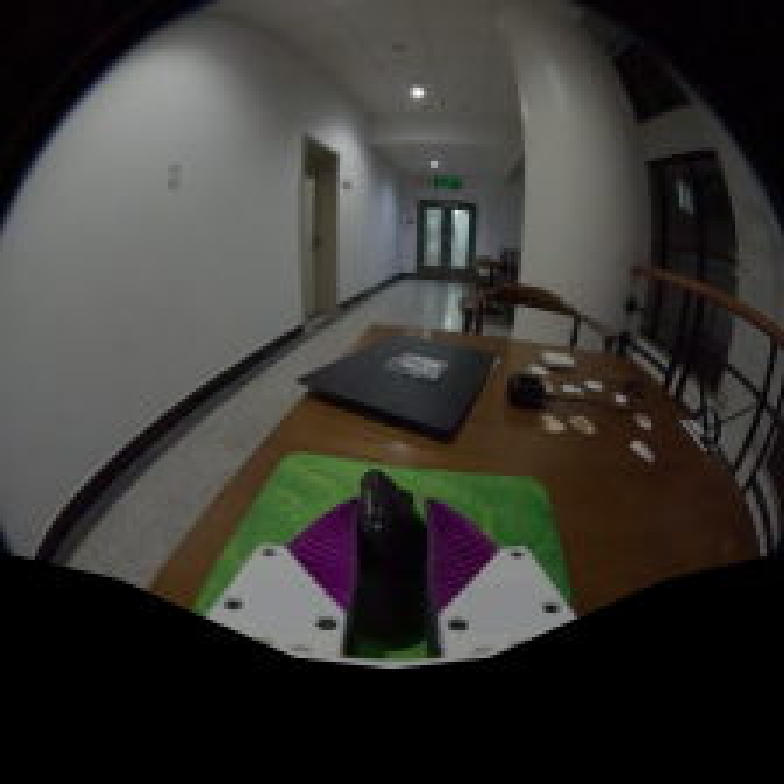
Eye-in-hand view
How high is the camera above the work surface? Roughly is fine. The camera is at 200 millimetres.
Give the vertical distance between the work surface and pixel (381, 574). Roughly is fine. It's 79 millimetres up.
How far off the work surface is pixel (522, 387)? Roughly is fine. It's 30 millimetres up.
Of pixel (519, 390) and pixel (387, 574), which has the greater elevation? It's pixel (387, 574).
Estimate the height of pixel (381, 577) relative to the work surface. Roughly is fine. Its height is 77 millimetres.
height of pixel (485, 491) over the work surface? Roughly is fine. It's 0 millimetres up.
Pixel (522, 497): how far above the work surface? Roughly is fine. It's 0 millimetres up.
